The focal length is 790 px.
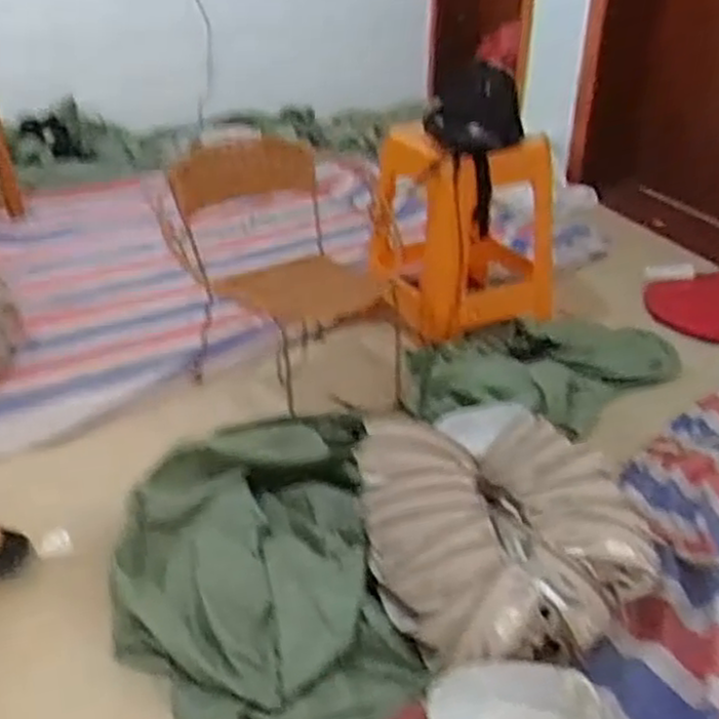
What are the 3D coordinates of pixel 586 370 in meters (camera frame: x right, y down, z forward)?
(0.505, 0.026, 1.761)

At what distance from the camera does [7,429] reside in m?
1.565

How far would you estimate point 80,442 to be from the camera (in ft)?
5.234

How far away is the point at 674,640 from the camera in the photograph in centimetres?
115.6

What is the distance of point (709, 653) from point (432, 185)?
39.58 inches

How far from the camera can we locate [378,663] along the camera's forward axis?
1.065 meters

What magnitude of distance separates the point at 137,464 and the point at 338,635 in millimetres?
677

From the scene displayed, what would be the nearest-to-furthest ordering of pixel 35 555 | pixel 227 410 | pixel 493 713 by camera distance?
pixel 493 713, pixel 35 555, pixel 227 410

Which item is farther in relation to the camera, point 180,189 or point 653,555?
point 180,189

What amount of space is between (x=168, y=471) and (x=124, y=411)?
11.77 inches

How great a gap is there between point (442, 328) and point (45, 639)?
1012 millimetres

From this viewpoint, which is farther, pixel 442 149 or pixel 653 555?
pixel 442 149

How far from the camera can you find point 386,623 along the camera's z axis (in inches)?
43.34

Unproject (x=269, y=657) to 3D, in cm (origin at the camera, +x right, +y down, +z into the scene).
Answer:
(-12.5, 41.3, 107.6)

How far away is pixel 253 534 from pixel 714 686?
0.690m

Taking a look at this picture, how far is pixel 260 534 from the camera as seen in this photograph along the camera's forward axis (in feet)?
4.077

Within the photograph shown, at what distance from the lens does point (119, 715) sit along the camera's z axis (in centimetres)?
106.7

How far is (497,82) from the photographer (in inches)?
69.75

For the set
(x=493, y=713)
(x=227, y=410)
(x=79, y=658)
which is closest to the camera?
(x=493, y=713)

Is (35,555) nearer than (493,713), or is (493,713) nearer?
(493,713)

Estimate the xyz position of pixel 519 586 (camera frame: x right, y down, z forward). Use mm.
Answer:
(217, 308, 1060)

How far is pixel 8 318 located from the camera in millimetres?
1787

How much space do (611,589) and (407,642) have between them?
0.299 meters
